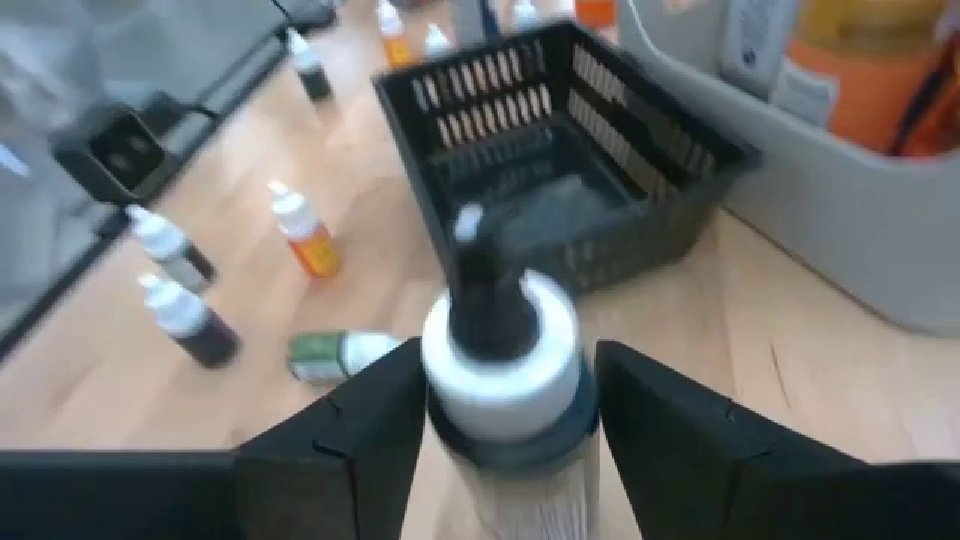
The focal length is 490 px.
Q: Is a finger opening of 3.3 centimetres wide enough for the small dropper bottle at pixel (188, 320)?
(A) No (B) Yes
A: B
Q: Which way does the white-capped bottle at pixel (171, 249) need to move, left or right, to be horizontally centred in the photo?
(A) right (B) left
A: A
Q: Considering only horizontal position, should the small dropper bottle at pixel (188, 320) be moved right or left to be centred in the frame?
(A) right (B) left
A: A
